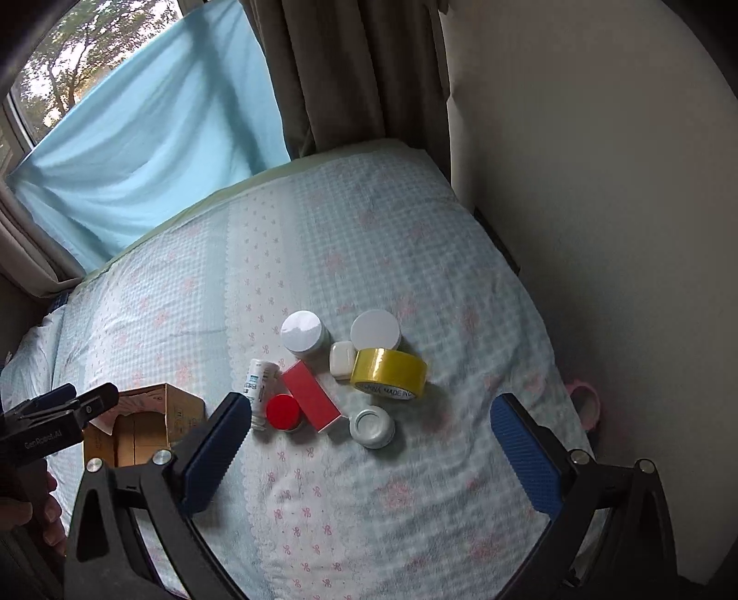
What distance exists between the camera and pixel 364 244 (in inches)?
20.70

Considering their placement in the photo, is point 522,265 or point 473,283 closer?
point 473,283

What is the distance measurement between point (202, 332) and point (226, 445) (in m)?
0.50

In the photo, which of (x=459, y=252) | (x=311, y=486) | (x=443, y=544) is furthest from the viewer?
(x=459, y=252)

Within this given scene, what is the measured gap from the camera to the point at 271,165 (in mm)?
930

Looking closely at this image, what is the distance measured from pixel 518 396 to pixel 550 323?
32.9 centimetres

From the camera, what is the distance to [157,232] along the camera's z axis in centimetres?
70.5

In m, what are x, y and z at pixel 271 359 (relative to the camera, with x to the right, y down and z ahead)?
(-0.165, 0.073, 0.456)

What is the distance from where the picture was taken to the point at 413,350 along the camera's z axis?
41.9 cm

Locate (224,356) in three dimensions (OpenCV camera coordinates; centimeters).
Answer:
(-26.6, 7.4, 47.2)

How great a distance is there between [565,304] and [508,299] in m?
0.20

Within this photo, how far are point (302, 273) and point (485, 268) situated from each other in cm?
33.7

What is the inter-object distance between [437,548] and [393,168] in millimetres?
760

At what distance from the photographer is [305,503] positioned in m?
0.34

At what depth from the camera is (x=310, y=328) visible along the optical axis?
1.392 ft

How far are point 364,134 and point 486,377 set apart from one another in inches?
30.07

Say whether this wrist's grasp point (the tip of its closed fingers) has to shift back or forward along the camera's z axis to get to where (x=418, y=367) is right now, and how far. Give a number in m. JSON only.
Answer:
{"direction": "forward", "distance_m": 0.209}

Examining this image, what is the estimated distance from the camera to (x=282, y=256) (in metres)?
0.55

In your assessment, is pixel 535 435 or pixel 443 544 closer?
pixel 535 435

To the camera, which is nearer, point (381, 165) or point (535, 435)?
point (535, 435)

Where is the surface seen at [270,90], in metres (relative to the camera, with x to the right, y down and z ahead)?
(-0.323, -0.741, 0.668)

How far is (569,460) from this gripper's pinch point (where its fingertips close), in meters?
0.09

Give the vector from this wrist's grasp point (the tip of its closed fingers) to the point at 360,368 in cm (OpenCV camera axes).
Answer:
(-1.2, 2.8, 21.5)

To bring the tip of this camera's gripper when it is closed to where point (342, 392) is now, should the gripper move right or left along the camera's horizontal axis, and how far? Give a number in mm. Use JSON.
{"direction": "left", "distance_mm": 41}

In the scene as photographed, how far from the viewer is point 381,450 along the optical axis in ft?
1.18

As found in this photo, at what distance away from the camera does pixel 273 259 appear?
55.1 cm

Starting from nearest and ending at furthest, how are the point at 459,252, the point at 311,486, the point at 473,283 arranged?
1. the point at 311,486
2. the point at 473,283
3. the point at 459,252
